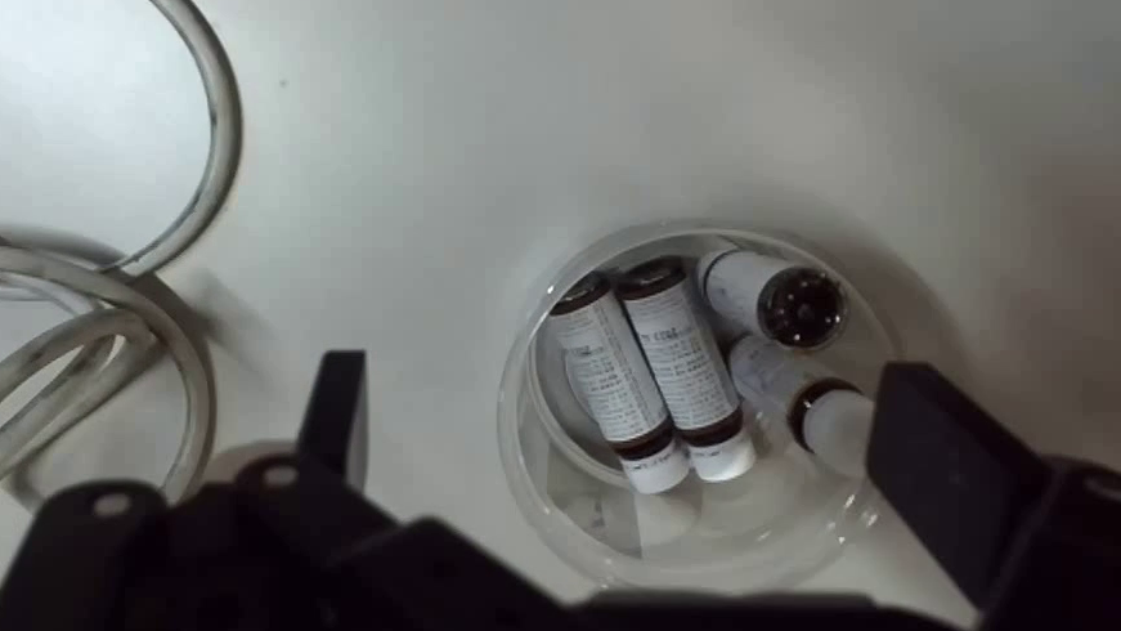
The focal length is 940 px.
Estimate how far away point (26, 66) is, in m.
0.338
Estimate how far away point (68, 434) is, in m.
0.366
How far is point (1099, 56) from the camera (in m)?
0.321
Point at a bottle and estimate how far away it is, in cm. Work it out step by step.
Position in the image: (653, 289)
Edges: (643, 265), (736, 475)
Span in pixels = sqrt((736 - 643)^2 + (475 - 265)^2) = 230 px
Actual span ≈ 8.3 cm
Depth = focal length * actual span / span in pixels = 940 * 8.3 / 230 = 33.9 cm
